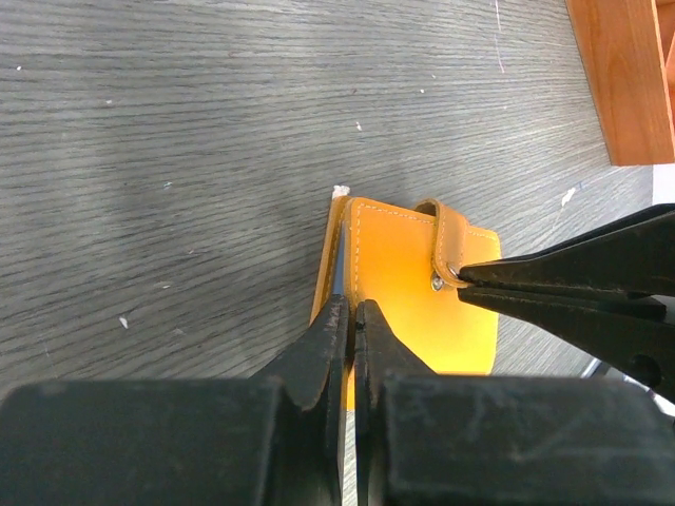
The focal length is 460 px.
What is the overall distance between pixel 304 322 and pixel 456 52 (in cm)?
14.7

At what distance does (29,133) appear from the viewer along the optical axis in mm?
100

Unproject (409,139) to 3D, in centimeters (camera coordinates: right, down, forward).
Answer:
(3.1, -4.8, 19.2)

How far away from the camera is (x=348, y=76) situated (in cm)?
16.5

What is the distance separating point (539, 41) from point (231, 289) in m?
0.252

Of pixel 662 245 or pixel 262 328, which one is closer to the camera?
pixel 662 245

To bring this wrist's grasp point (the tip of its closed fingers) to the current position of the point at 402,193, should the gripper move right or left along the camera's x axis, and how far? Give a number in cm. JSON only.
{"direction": "right", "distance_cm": 2.3}

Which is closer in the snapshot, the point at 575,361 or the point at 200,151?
the point at 200,151

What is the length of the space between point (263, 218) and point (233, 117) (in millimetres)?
31

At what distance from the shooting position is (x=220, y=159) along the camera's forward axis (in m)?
0.132

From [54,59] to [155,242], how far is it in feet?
0.152

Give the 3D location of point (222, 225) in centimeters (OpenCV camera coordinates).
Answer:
(-3.3, -0.8, 13.3)

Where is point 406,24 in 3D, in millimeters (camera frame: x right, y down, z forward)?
(28, -94, 186)

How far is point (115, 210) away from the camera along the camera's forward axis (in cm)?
11.3

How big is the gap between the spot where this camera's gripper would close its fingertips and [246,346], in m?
0.034

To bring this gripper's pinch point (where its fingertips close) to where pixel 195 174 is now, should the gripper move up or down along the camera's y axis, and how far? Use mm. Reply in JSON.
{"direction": "up", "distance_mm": 40}

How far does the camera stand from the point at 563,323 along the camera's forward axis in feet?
0.427

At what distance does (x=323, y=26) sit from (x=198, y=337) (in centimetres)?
10.9

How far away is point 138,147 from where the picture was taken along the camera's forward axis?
116mm

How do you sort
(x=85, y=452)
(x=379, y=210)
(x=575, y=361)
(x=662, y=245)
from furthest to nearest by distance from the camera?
(x=575, y=361)
(x=379, y=210)
(x=662, y=245)
(x=85, y=452)

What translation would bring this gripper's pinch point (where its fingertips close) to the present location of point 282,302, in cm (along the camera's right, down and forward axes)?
(-2.2, -0.3, 0.1)

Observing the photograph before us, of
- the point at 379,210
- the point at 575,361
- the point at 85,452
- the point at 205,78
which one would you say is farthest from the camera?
the point at 575,361

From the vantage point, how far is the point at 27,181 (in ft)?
0.329

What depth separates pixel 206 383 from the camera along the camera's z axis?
0.114ft

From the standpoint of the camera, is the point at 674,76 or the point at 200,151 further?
the point at 674,76

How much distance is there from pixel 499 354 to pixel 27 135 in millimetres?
244

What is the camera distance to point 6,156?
0.320ft
